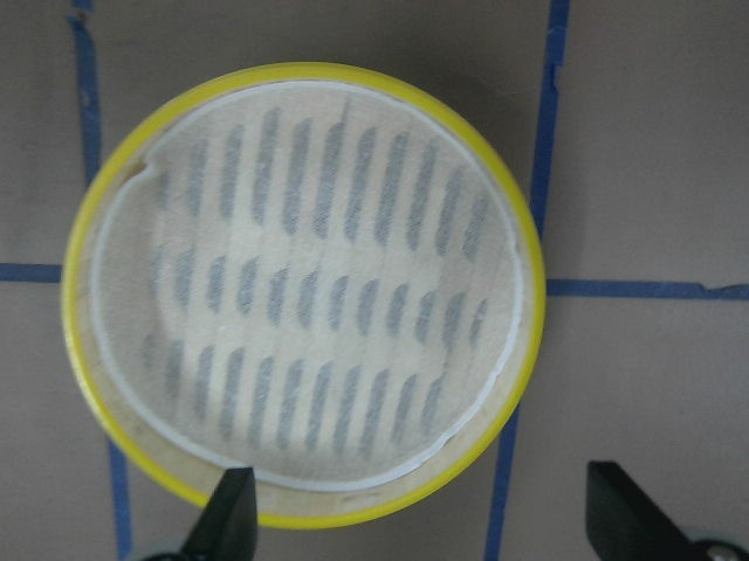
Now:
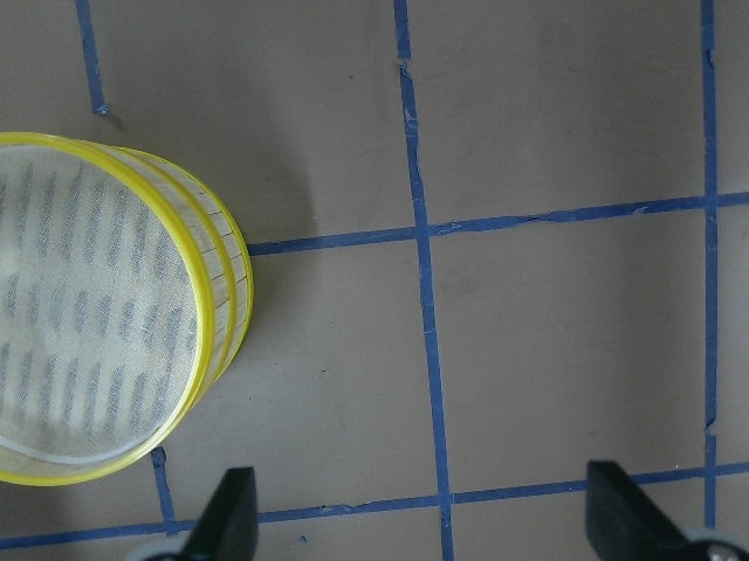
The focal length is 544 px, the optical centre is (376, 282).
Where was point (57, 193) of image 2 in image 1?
out of view
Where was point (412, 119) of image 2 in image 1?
[88, 107]
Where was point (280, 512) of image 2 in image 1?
out of view
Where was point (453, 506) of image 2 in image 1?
out of view
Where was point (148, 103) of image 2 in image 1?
out of view
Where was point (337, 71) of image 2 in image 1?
out of view
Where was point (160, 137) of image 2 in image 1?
out of view
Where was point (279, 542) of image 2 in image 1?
out of view
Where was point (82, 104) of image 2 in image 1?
out of view
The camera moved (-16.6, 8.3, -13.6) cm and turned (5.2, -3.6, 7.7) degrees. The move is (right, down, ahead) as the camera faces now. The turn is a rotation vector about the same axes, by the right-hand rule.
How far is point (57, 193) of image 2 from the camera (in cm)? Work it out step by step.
Match in image 1: out of view, so can't triangulate
Estimated depth ~ 36.3 cm
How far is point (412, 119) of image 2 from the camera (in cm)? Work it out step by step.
Match in image 1: (88, 107)
Lens distortion: small
Corrected for the turn = (88, 107) rotated by (-5.2, 3.6, -7.7) degrees = (119, 200)
Disparity in x = 119 - 412 = -293 px
Pixels from centre = 119 - 376 = -257 px
Depth = (focal length * move right - pixels from centre * move ahead) / disparity = (544 * (-16.6) - (-257) * (-13.6)) / (-293) = (-9030.4 - 3495.2) / (-293) = -12525.6 / (-293) = 42.7 cm
